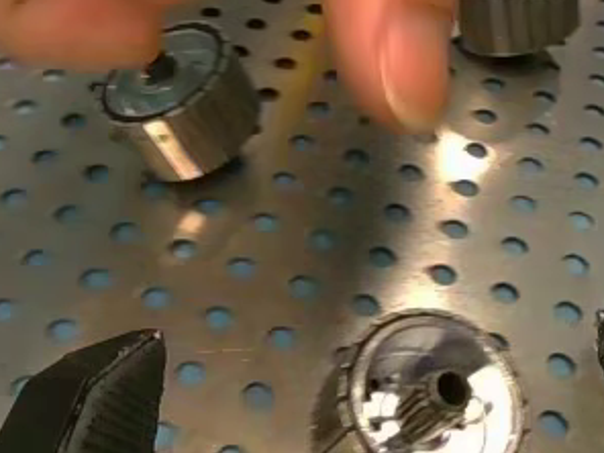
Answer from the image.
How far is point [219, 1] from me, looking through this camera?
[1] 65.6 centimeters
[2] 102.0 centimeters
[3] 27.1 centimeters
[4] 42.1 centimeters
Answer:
3
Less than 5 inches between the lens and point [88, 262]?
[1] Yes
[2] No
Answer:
2
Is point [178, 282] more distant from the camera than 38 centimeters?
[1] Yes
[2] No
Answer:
2
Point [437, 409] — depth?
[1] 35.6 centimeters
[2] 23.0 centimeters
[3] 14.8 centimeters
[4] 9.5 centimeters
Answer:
3
